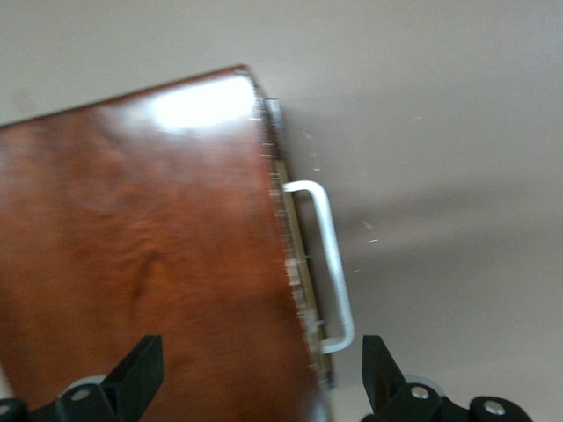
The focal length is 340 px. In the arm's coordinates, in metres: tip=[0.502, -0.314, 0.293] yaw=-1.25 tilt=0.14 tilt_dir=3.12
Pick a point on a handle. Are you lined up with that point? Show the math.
Handle: pixel (331, 345)
Where the gripper would land: (276, 270)
Gap right in the image ~ 0.048 m
Gap up in the image ~ -0.101 m
Image right, in the arm's axes = (cos(yaw), sin(yaw)) = (cos(-1.25), sin(-1.25)) = (0.315, -0.949)
Image up, in the arm's axes = (-sin(yaw), cos(yaw)) = (0.949, 0.315)
Move = gap right * image right + gap up * image up = 0.048 * (0.315, -0.949) + (-0.101) * (0.949, 0.315) = (-0.081, -0.077) m
New position = tip + move = (0.502, -0.314) + (-0.081, -0.077) = (0.421, -0.391) m
Distance to move = sqrt((-0.081)**2 + (-0.077)**2) = 0.112 m
Lined up (within 0.02 m)? 0.112 >= 0.02, so no
